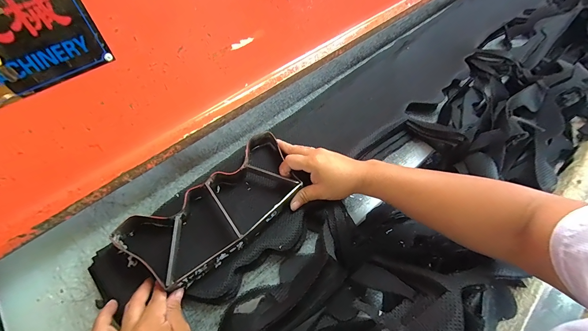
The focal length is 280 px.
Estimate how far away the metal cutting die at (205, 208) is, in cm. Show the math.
Edge pixels: (129, 261), (283, 160)
Actual size ~ 27.5 cm
Size in the image = sqrt((283 - 129)**2 + (261 - 160)**2) = 184 px
Depth = focal length * actual size / size in the image = 280 * 27.5 / 184 = 41.8 cm
